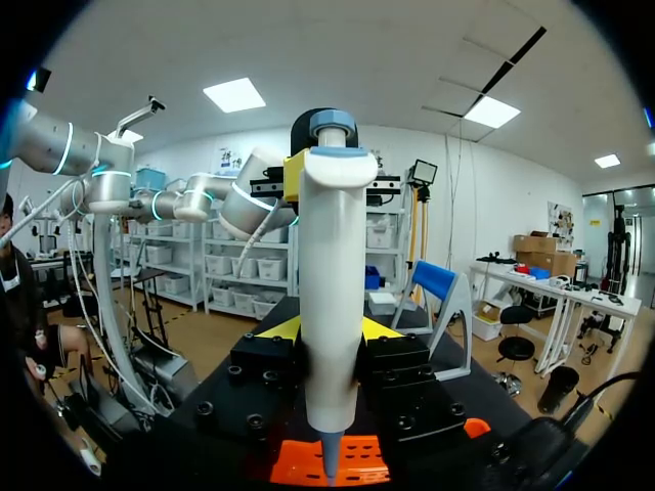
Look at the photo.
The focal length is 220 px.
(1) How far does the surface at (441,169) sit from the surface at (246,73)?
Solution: about 8.9 feet
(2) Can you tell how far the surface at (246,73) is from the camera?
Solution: about 5.1 feet
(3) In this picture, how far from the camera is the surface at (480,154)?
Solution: about 8.6 feet
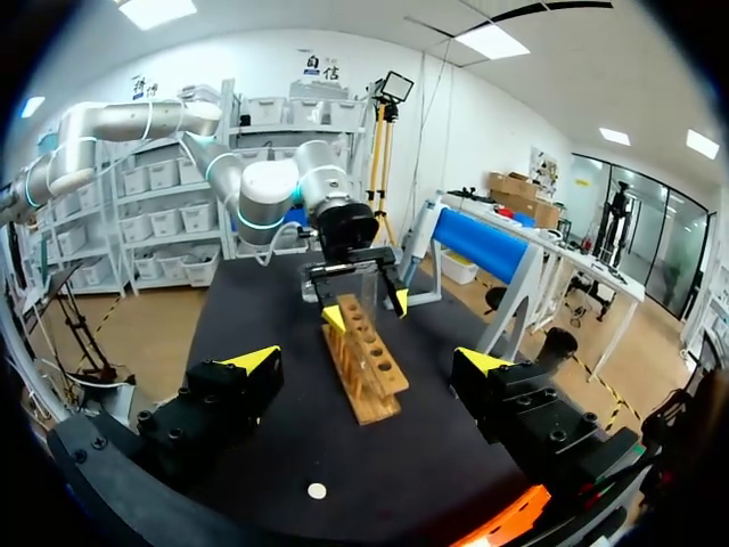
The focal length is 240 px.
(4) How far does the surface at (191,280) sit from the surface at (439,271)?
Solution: about 6.5 feet
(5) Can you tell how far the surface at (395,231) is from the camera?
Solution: about 9.6 feet
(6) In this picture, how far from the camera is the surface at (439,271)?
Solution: about 2.0 feet
